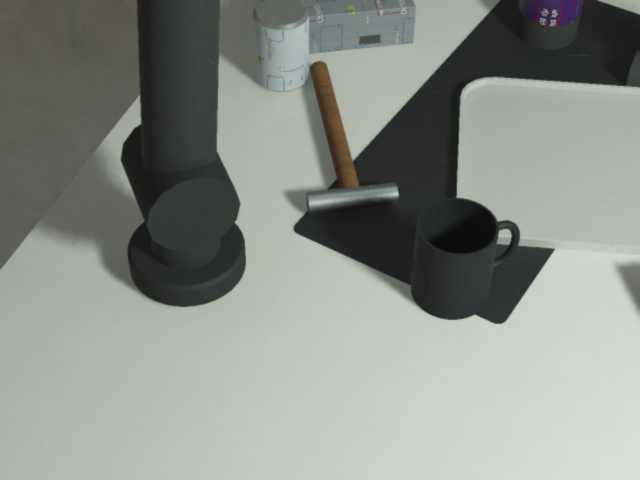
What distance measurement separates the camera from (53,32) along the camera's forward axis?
295.9 cm

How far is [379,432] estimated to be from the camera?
123.3 cm

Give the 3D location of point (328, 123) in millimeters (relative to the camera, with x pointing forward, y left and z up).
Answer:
(1541, -11, 151)

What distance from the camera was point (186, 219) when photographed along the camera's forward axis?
1264mm

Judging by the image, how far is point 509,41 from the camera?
5.601ft

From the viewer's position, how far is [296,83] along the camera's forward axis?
1.616 m

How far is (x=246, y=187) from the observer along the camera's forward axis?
58.68 inches

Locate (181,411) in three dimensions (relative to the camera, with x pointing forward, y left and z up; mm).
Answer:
(1250, 145, -180)

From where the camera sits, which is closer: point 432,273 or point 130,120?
point 432,273

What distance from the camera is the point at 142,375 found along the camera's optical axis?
128.2cm

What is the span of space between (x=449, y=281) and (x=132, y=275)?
1.189 feet

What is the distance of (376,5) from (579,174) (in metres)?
0.381

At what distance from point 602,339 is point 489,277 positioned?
5.64 inches

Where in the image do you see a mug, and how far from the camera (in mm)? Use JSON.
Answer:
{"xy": [455, 274], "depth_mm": 1286}

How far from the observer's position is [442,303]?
1.322 m

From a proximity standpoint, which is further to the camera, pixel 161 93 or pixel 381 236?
pixel 381 236

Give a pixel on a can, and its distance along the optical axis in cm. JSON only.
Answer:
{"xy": [281, 44], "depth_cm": 156.2}

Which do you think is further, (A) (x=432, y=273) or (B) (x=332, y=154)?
(B) (x=332, y=154)

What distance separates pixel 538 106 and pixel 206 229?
54.8 centimetres
